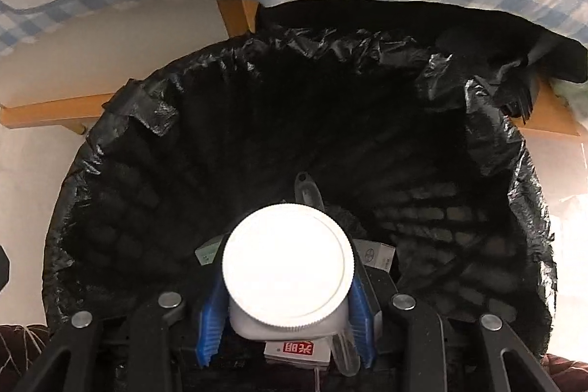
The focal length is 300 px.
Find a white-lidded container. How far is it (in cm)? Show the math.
Pixel: (286, 258)
Opposite edges: (223, 275), (354, 267)
Size in pixels = sqrt((354 - 223)**2 + (275 - 267)**2) = 131 px
Real size ~ 3.6 cm
Distance from the camera = focal length * real size / size in pixels = 300 * 3.6 / 131 = 8.2 cm
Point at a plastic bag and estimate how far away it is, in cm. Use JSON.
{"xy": [411, 157], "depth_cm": 19.2}
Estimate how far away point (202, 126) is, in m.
0.174
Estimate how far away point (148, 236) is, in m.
0.198
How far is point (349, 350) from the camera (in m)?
0.250
